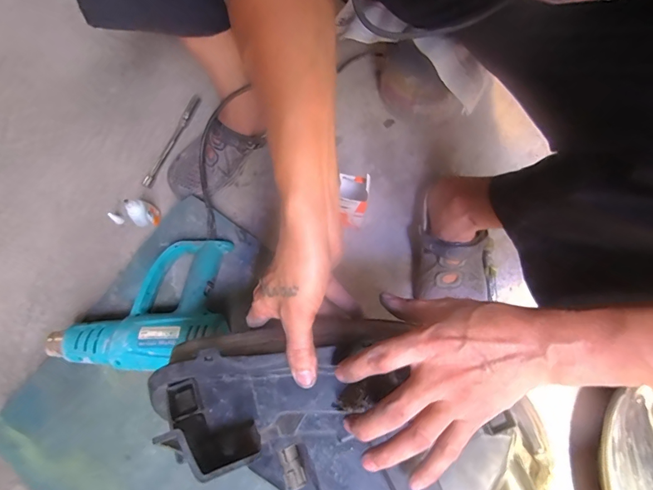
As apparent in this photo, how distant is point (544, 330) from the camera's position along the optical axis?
26.9 cm

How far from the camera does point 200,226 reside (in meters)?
0.60

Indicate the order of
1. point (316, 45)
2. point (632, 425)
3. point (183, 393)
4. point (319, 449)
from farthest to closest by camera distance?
point (632, 425)
point (319, 449)
point (183, 393)
point (316, 45)

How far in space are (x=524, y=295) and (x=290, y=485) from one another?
17.95 inches

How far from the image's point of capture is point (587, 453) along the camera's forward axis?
20.61 inches

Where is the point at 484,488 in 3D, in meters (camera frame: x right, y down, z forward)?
(0.145, 0.223, 0.339)

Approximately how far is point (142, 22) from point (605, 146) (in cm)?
52.7

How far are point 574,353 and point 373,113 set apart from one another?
1.813 ft

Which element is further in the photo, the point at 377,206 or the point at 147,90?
the point at 147,90

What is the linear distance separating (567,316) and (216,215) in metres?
0.49

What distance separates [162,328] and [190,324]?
0.117ft

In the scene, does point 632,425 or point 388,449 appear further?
point 632,425

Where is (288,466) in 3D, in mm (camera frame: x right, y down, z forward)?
(-36, 210, 353)

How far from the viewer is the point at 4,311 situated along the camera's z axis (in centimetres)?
59.8

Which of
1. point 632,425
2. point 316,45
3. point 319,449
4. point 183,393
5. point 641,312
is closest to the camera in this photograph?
point 641,312

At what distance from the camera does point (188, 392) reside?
1.056ft

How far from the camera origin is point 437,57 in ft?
1.67

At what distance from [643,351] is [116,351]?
549 millimetres

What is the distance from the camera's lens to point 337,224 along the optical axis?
312 mm

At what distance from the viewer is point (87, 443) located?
0.52 metres

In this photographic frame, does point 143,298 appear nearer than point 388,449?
No

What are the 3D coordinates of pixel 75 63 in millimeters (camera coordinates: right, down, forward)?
(-508, -370, 757)

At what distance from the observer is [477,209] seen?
491 mm
